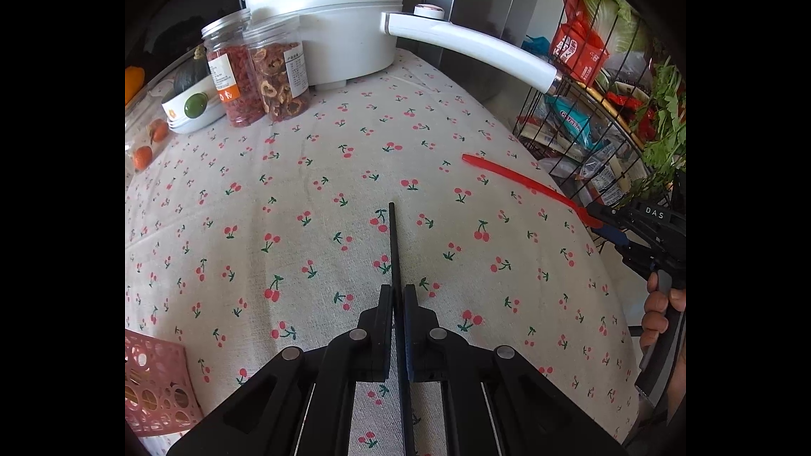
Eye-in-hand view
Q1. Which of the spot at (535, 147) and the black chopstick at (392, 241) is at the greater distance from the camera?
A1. The spot at (535, 147) is further away.

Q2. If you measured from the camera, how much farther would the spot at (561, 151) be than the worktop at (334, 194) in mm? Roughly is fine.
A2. 135 millimetres, approximately.

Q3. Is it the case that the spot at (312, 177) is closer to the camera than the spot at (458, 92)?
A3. Yes

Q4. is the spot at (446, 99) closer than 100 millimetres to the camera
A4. No

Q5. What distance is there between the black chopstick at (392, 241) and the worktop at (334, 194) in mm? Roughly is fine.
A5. They're about 59 millimetres apart.

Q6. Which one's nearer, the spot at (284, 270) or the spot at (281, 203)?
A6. The spot at (284, 270) is in front.

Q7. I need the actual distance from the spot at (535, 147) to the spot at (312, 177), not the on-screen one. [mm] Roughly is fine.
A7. About 383 millimetres.

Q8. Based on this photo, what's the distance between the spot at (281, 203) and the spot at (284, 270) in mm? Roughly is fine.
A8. approx 55 millimetres

